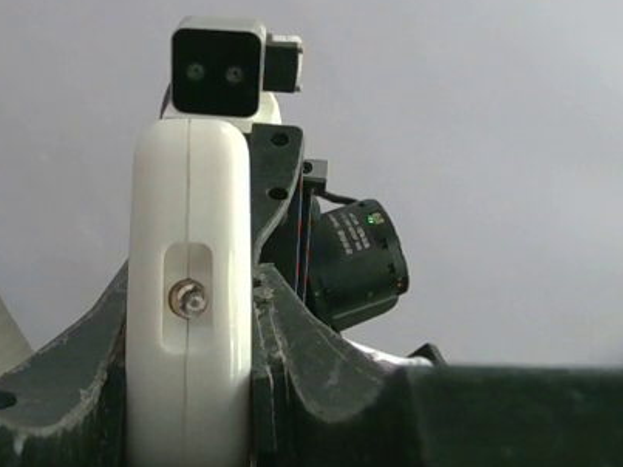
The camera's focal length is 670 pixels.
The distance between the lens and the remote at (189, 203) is 91 mm.
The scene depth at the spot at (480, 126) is 824 mm.
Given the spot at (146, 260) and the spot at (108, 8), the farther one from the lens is the spot at (108, 8).
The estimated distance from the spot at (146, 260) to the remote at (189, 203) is 10 mm.
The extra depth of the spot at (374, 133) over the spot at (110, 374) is 736 mm.
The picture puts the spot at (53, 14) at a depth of 772 mm.
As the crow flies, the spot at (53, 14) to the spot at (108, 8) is 71 mm.
